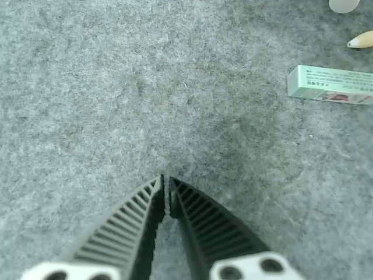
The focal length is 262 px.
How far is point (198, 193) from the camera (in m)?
0.11
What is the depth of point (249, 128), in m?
0.17
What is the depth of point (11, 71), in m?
0.17
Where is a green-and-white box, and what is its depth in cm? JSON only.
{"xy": [330, 85], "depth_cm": 16.7}
